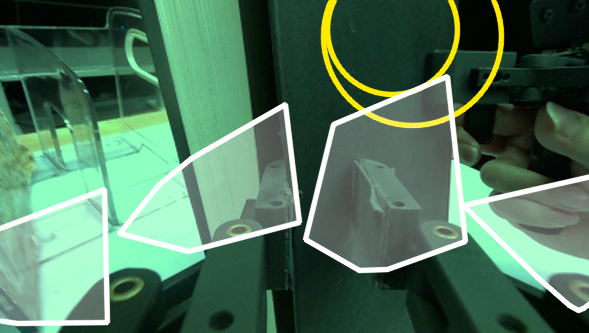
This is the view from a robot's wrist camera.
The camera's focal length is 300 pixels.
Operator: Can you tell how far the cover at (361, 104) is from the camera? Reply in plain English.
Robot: 0.121 metres, roughly.
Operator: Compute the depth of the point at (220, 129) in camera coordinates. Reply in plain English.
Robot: Estimated at 0.116 metres.
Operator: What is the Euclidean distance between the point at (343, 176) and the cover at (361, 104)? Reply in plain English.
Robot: About 0.030 metres apart.
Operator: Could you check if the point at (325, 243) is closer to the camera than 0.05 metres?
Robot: No
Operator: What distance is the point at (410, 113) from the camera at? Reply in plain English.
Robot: Depth: 0.157 metres.
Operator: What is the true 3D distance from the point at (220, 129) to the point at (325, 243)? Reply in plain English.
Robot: approx 0.058 metres
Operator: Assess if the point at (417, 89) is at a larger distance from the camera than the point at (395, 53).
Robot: Yes
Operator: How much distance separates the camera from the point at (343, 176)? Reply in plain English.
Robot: Roughly 0.117 metres from the viewpoint.
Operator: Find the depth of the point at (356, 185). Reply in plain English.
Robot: About 0.115 metres from the camera.
